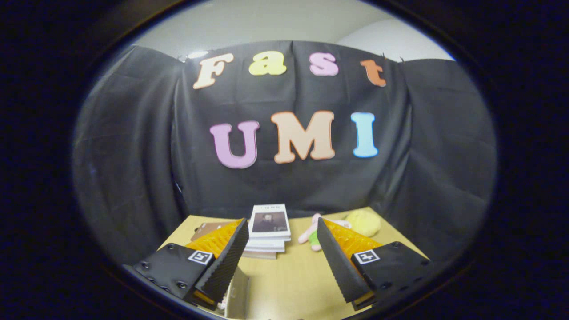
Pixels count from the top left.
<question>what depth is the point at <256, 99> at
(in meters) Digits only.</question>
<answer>0.753</answer>
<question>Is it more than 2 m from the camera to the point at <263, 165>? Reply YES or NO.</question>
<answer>NO</answer>
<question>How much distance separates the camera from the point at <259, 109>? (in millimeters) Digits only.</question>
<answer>768</answer>
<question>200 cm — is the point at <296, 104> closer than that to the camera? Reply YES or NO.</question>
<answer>YES</answer>
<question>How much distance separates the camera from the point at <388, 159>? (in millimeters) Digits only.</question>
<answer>841</answer>
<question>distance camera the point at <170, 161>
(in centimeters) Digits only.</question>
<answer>73.1</answer>
